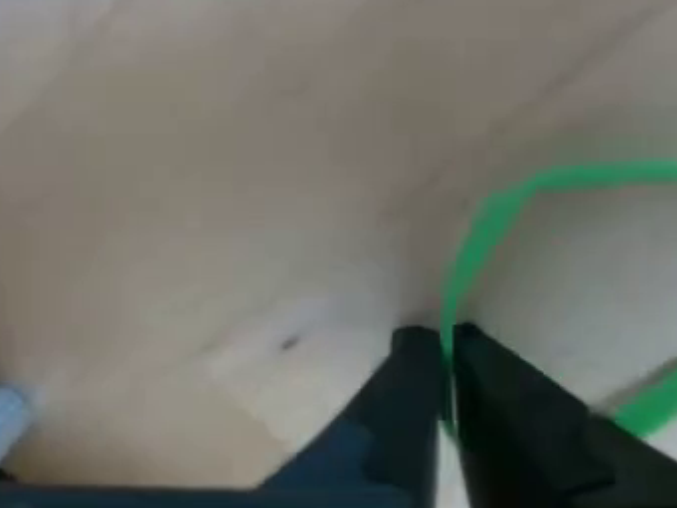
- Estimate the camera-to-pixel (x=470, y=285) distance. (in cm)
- 9.6cm or so.
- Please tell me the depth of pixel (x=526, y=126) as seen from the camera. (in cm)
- Looks like 8.3cm.
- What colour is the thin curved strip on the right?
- Bright green
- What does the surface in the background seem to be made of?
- Light wood
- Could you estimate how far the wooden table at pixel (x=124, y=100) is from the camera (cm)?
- About 9.0cm.
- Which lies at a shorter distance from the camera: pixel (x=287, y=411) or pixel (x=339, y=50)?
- Pixel (x=339, y=50) is closest.
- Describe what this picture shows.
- A blurry close-up shows dark gripper fingers at a thin, curved strip above a pale surface.
